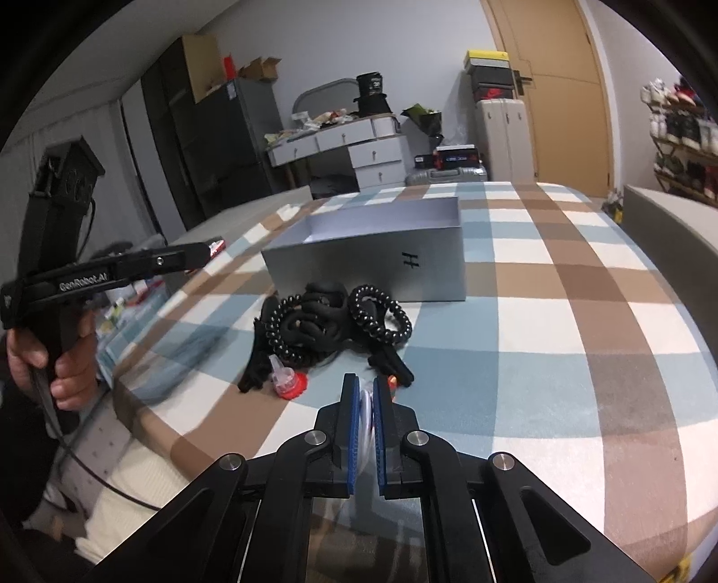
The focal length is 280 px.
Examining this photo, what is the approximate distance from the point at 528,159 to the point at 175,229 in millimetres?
3302

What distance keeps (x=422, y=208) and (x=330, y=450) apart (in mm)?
256

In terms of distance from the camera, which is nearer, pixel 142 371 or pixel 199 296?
pixel 142 371

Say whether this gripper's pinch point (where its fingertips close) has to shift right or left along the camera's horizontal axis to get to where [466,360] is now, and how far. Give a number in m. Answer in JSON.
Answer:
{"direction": "right", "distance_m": 0.062}

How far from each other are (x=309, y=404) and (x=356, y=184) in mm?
2059

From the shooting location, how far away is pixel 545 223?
0.311 meters

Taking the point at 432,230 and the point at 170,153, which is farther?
the point at 170,153

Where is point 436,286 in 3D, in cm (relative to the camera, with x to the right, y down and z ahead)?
(5.6, -2.0, 21.7)

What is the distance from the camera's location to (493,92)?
1.162m

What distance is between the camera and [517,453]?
0.357 ft

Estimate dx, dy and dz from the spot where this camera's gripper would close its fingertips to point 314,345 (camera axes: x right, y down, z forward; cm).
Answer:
(-3.5, -1.4, 4.7)

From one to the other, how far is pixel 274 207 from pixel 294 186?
1595mm

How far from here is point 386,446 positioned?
0.075 metres

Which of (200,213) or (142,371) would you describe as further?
(200,213)

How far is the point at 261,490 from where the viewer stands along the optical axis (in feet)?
0.199

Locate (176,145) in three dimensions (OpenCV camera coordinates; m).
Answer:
(-1.810, -1.571, 1.810)

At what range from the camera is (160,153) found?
1.873 metres

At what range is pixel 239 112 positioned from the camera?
4.904 feet

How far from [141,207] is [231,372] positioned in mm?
3494

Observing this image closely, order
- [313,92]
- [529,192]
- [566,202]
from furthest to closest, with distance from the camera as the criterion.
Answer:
[313,92] > [529,192] > [566,202]

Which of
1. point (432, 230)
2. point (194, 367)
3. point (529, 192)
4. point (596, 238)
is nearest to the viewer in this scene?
point (432, 230)

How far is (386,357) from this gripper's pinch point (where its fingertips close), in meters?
0.046

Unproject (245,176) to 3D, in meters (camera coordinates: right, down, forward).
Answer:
(-0.958, -1.064, 1.842)

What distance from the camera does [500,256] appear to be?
26.4 centimetres

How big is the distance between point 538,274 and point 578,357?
0.353ft

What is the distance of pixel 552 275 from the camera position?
21.6cm

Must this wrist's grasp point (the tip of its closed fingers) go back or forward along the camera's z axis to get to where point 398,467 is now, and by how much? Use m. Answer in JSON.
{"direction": "back", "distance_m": 0.060}
